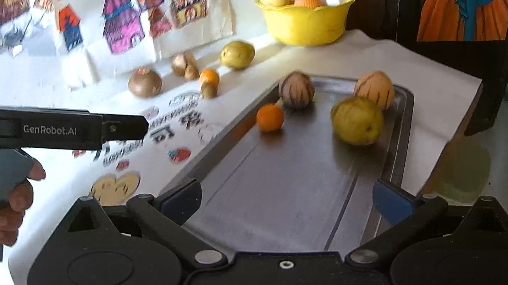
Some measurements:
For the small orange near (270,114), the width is 32 mm.
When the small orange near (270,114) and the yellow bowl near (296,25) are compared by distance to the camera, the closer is the small orange.
